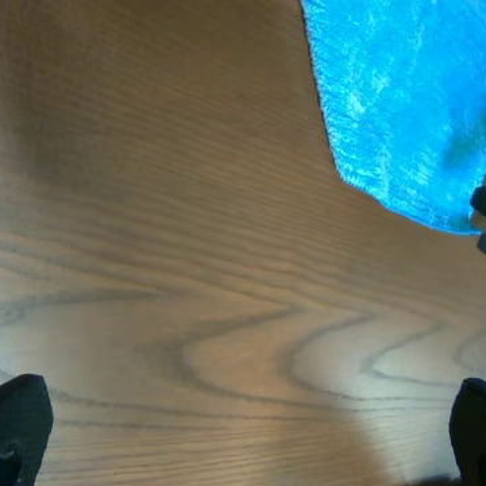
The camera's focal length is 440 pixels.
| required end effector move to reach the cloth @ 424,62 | 0.133 m right, then 0.051 m up, then 0.281 m forward |
